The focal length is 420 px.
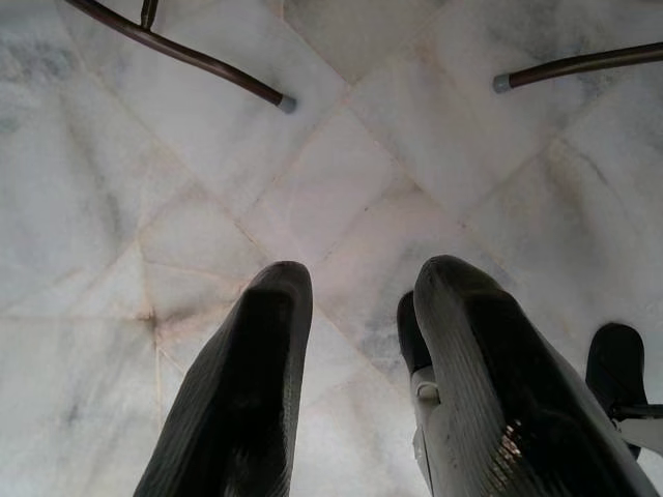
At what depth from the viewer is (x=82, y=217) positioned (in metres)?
0.738

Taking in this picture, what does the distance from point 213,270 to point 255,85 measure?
30.0 centimetres

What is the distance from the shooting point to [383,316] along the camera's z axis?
2.173ft

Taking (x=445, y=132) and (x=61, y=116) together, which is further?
(x=61, y=116)

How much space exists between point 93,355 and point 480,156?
719 mm

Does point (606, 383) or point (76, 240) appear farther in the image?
point (76, 240)

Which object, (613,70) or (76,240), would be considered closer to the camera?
(613,70)

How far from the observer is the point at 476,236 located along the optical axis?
658 millimetres

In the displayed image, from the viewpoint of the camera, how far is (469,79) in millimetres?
671

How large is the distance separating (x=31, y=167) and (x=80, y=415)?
446mm

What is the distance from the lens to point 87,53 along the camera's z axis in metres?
0.757

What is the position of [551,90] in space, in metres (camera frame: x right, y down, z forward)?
(0.339, -0.247, 0.661)

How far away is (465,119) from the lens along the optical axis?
66.9cm

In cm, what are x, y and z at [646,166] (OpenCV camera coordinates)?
(47.5, -12.5, 64.3)

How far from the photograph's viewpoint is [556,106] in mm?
660

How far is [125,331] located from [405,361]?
1.532ft

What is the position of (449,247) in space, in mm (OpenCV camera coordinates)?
(177, -1, 659)

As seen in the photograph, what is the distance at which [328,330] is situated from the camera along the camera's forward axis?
0.672 m

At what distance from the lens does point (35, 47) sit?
773 millimetres

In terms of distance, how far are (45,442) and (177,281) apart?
1.199 ft

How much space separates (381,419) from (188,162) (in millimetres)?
524
